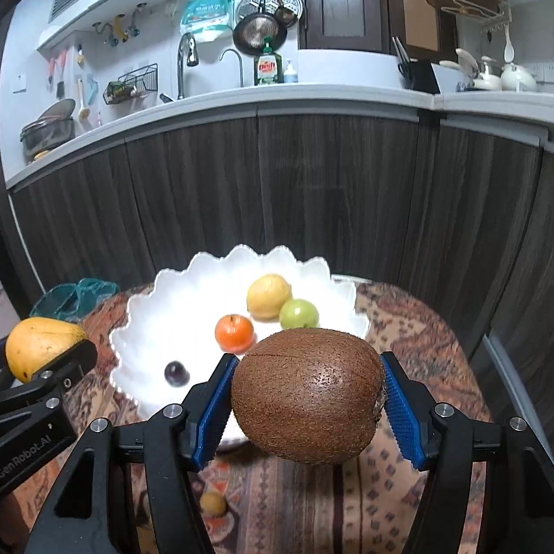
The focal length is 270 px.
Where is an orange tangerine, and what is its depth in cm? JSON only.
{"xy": [234, 332], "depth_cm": 29.3}
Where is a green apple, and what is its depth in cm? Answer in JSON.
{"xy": [299, 314], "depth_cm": 30.3}
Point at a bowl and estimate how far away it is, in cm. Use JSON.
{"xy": [150, 308], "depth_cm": 30.7}
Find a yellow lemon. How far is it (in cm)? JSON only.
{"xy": [268, 296], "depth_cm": 32.7}
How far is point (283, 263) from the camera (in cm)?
37.5
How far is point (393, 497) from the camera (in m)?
0.170
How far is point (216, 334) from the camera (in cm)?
29.7
